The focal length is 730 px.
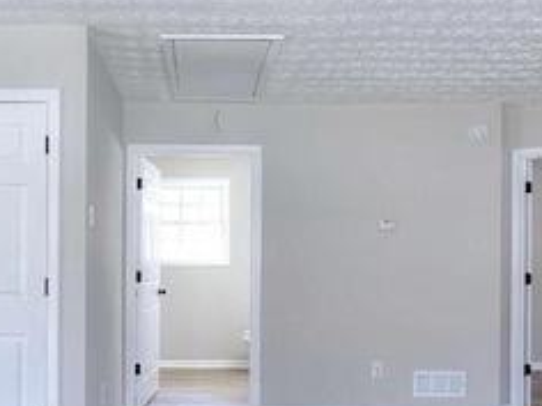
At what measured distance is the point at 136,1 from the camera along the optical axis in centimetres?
323

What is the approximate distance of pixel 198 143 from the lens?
17.6 feet

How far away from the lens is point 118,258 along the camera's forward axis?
4909 mm

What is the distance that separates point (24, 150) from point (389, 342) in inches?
120

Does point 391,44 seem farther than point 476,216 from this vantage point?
No

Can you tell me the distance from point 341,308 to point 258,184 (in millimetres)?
1084

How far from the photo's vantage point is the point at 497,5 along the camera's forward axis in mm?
3448

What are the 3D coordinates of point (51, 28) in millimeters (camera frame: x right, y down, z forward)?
(-1065, -833, 3528)

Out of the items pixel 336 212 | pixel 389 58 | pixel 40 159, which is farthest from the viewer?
pixel 336 212

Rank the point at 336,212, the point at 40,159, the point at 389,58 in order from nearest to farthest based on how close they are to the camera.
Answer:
the point at 40,159
the point at 389,58
the point at 336,212

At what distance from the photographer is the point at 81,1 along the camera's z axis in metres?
3.21

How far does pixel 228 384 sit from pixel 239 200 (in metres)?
2.05

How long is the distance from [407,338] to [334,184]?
1.23 metres

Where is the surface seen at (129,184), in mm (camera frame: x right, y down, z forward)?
(-1032, -125, 5253)

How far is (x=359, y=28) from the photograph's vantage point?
12.2ft

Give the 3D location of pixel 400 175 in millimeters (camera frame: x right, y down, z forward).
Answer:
(914, -181, 5487)

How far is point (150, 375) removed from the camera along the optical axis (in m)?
5.73

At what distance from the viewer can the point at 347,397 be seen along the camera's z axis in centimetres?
531

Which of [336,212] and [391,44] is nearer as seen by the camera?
[391,44]

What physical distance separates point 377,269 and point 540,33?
2.11m

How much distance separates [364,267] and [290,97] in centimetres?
133

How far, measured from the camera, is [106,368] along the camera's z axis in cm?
432

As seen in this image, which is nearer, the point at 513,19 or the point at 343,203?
the point at 513,19
